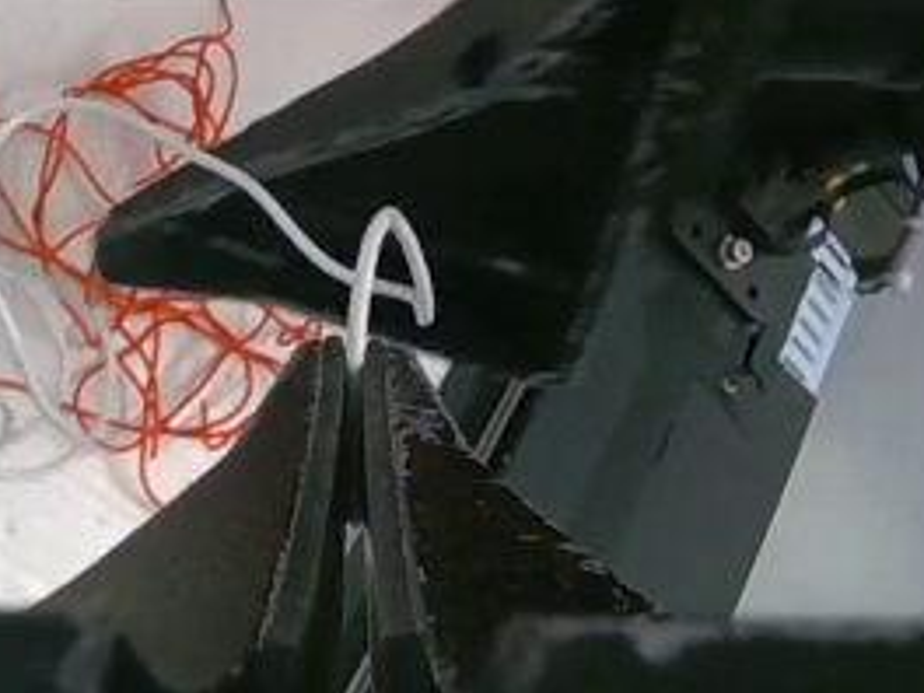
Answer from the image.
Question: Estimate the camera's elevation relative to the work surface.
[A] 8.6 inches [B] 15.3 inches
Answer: [B]

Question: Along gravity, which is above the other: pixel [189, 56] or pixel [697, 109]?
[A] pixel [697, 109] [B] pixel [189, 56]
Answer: [A]

